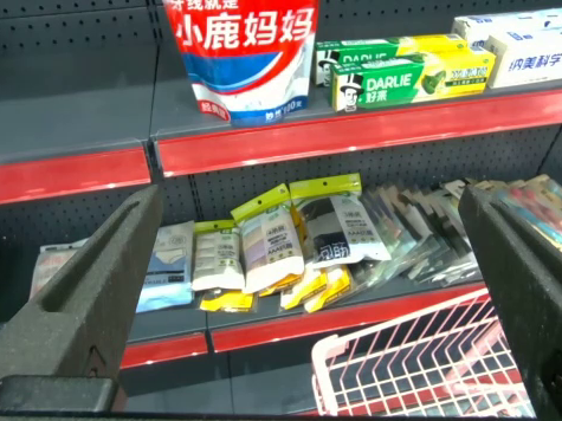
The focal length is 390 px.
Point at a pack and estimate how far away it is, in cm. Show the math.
Location: (245, 39)
Opposite edges: (183, 63), (311, 63)
Size in the image = 311 - 183 = 128 px
True size ≈ 13.1 cm
Distance from the camera = focal length × true size / size in the image = 390 × 13.1 / 128 = 39.9 cm
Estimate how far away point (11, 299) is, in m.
0.78
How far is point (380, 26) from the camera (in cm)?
71.0
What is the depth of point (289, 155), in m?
0.44
